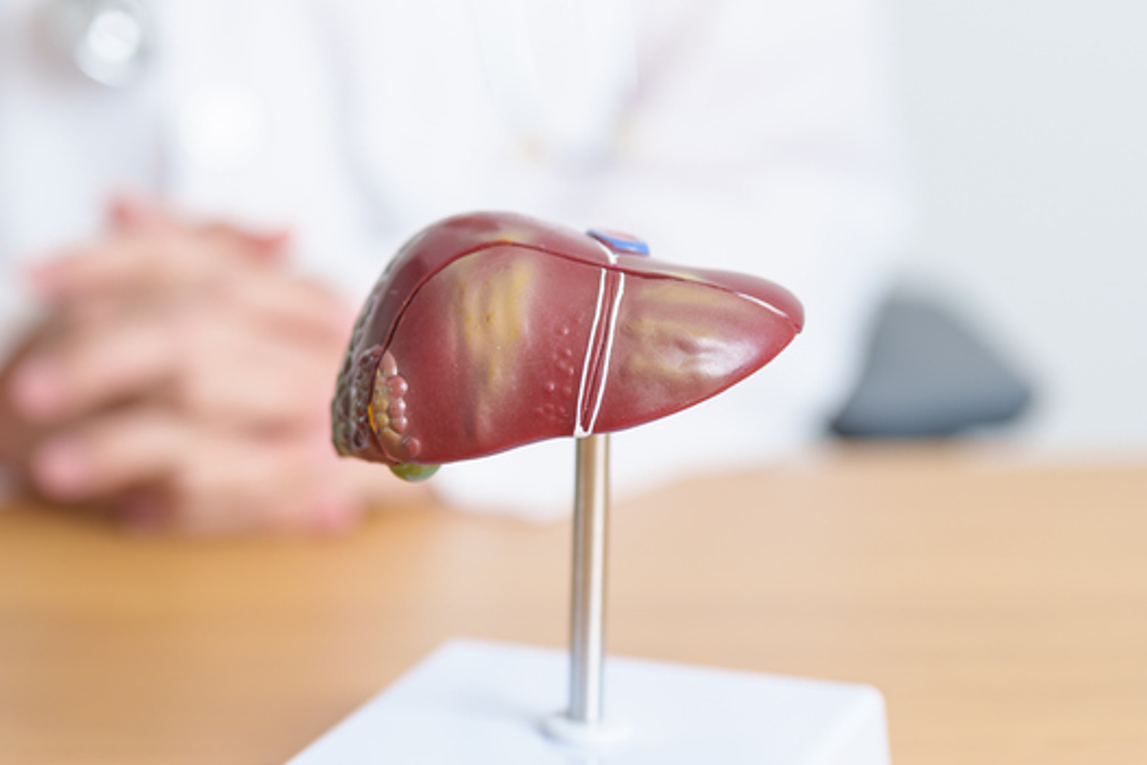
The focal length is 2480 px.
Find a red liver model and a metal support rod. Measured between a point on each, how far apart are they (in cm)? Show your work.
Red liver model: pixel (541, 341), depth ≈ 69.1 cm
Metal support rod: pixel (589, 583), depth ≈ 74.2 cm
Offset in the image plane ≈ 7.4 cm
Depth offset = 74.2 - 69.1 = 5.1 cm
Straight-line distance = √(offset in the image plane² + depth offset²) = √(7.4² + 5.1²) = 9.0 cm
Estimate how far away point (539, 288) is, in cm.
69.3
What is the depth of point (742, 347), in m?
0.690
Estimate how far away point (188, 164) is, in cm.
120.8
